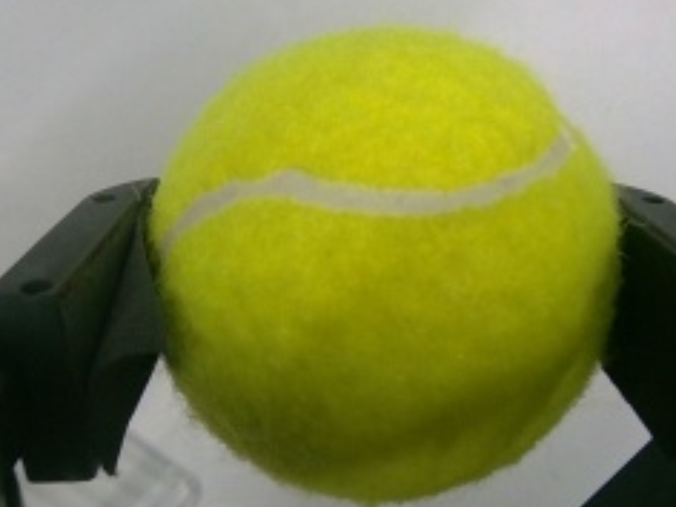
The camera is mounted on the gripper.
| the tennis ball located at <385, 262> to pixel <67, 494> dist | 19.7 centimeters. |
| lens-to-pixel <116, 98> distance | 18.6 centimeters. |
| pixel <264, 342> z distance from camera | 6.4 centimeters. |
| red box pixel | Red box not visible. |
